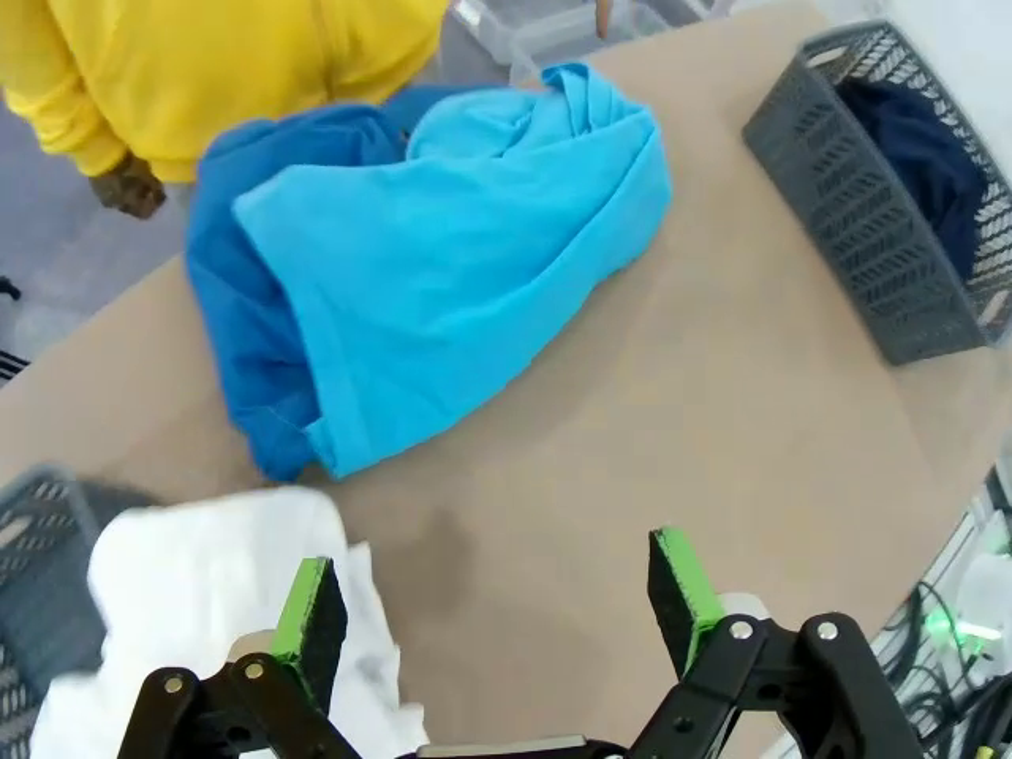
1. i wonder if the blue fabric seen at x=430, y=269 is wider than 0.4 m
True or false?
false
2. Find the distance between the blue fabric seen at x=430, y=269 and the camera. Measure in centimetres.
31.1 cm
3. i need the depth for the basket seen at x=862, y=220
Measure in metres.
0.405 m
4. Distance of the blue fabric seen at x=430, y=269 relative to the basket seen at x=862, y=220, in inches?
14.3 in
